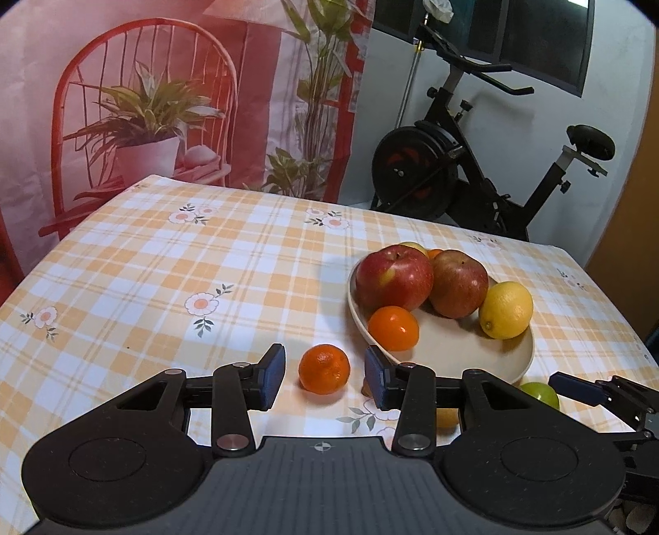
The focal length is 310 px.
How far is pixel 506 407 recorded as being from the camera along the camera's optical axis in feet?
0.239

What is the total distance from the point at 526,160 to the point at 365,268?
1.368 m

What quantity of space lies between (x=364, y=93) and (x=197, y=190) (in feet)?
4.042

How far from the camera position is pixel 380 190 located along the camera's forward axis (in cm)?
152.6

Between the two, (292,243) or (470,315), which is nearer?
(470,315)

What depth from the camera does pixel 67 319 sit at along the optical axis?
21.2 cm

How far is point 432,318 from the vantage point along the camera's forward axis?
0.288m

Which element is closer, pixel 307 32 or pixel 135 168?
pixel 135 168

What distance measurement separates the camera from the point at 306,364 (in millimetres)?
200

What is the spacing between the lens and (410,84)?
141.2 cm

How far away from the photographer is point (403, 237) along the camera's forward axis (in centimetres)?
42.9

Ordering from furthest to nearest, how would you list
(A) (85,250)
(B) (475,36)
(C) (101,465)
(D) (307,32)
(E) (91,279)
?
(B) (475,36), (D) (307,32), (A) (85,250), (E) (91,279), (C) (101,465)

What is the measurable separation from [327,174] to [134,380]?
93.2 cm

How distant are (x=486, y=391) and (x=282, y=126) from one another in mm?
817

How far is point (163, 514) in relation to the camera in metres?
0.036

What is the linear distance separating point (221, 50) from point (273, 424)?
0.667 metres

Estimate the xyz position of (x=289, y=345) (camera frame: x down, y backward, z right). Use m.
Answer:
(0.054, -0.245, -0.027)

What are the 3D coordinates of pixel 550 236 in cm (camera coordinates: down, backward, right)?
(-20.0, -114.7, 107.4)

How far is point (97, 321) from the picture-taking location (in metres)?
0.221

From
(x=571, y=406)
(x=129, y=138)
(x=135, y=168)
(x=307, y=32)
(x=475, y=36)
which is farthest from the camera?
(x=475, y=36)

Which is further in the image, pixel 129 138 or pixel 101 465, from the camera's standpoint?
pixel 129 138

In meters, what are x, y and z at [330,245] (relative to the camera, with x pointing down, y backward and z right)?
(-0.040, -0.376, 0.010)

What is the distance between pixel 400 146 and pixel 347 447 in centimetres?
148.4
